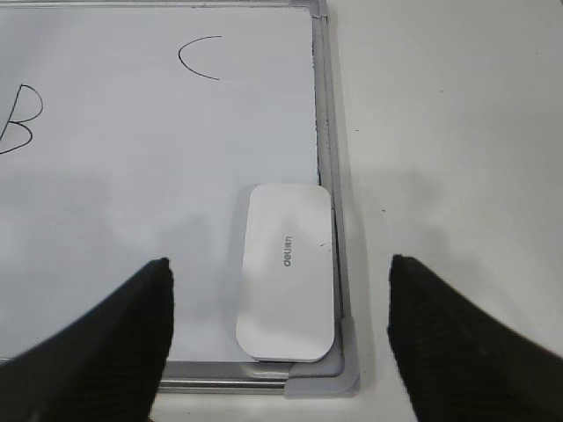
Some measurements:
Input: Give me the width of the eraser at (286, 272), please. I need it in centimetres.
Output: 6.0
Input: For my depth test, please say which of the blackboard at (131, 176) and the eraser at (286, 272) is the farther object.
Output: blackboard
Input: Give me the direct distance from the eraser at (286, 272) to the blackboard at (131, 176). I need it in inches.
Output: 6.7
